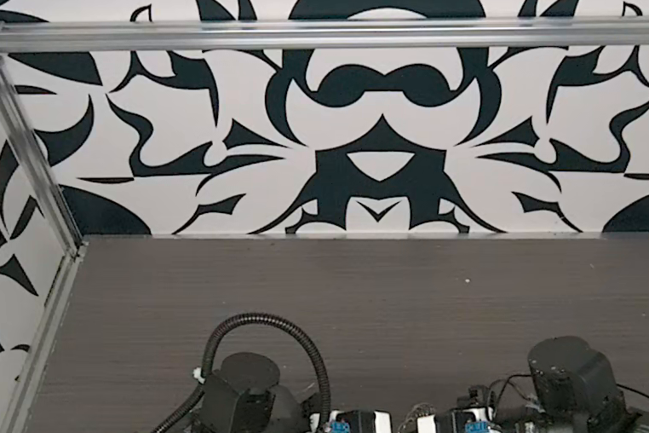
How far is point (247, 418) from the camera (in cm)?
60.1
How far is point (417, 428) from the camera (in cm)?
59.5
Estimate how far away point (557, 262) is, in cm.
124.9
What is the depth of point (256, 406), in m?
0.597
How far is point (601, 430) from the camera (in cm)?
57.7
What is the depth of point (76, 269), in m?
1.225
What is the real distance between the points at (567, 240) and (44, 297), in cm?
99.5
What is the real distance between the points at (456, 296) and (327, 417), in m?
0.619
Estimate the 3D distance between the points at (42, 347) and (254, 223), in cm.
44.0
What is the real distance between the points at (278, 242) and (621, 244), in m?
0.662
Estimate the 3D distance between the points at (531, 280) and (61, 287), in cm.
88.1
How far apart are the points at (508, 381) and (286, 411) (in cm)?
21.1
